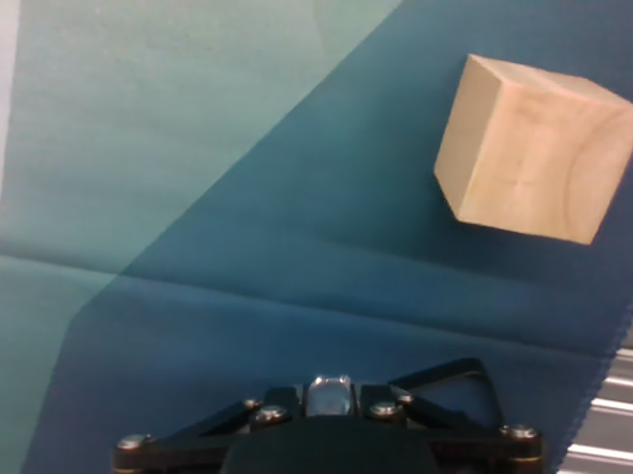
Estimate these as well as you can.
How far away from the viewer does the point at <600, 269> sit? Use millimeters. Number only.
322
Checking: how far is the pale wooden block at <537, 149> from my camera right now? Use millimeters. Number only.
231
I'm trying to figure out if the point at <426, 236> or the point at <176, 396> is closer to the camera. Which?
point at <426, 236>
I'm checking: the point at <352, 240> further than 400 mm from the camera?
No
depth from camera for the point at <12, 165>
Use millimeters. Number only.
298
